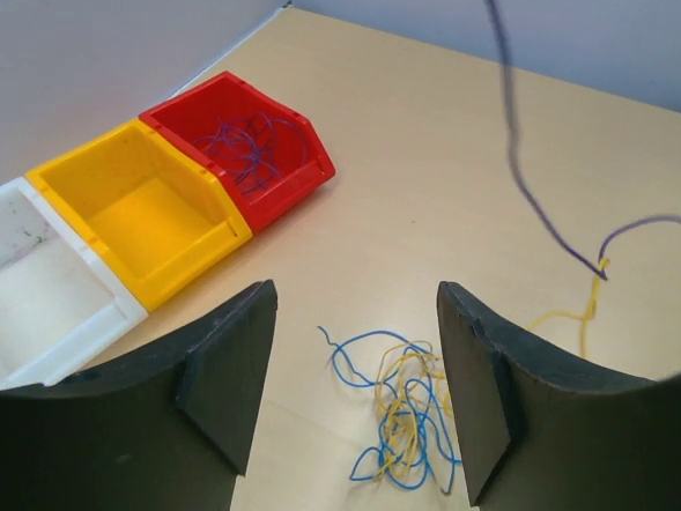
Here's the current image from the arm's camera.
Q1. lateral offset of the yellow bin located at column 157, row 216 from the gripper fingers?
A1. Left: 231 millimetres

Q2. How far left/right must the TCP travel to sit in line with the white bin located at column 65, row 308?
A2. Left: 288 millimetres

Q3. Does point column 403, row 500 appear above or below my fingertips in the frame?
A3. Below

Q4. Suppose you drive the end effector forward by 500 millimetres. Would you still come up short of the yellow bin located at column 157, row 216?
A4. No

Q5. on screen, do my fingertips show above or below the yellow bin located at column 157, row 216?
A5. Below

